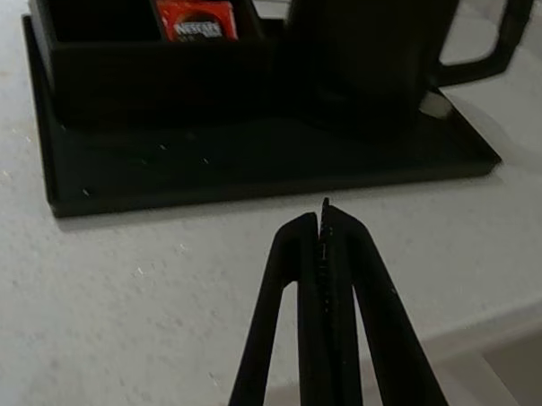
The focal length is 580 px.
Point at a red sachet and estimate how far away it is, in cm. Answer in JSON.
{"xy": [195, 17], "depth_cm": 45.3}
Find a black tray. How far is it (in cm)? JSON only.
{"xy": [252, 166], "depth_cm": 42.1}
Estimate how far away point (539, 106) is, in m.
0.569
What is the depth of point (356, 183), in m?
0.423
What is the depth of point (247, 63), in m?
0.433
